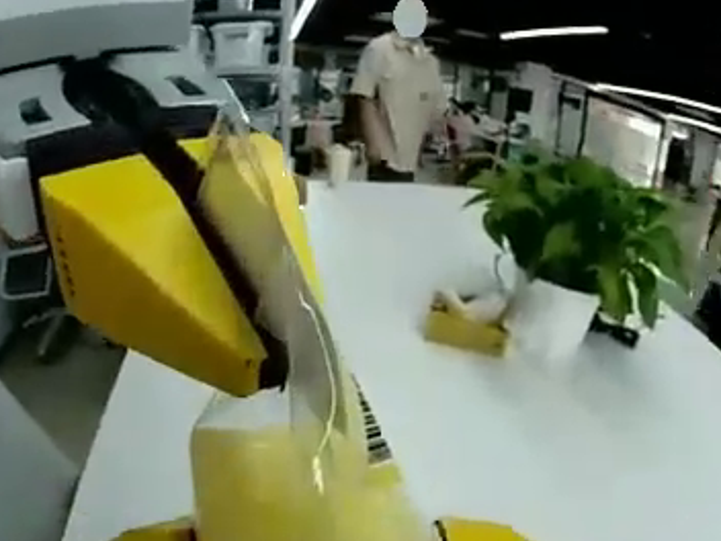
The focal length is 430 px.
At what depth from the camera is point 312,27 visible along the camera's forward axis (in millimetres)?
5341

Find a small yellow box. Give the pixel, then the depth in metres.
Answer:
[470, 326], 0.642 metres

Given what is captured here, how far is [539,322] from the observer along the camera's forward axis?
0.630 metres

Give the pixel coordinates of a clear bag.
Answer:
(312,386)

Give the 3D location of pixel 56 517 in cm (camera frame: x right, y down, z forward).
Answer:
(-30.6, 24.1, 30.3)

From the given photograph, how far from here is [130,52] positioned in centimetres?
12.0

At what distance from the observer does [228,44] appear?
2024 mm

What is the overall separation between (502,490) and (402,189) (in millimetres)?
1441

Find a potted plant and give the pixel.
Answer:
[576,242]

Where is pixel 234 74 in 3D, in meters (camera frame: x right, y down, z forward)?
(-0.641, -1.073, 2.092)

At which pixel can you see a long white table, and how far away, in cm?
(623, 445), 46.9 cm

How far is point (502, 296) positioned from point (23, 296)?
185.3 centimetres

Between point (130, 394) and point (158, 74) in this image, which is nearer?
point (158, 74)

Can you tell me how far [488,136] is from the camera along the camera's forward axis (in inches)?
211.37

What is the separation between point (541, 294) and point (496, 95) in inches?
224.91

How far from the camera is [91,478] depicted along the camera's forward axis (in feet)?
1.157

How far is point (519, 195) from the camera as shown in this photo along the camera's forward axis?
612 millimetres

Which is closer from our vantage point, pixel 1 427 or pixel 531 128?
pixel 1 427

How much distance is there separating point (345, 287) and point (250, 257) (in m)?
0.768

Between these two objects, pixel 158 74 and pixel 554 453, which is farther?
pixel 554 453

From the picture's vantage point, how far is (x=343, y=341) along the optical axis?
0.653m
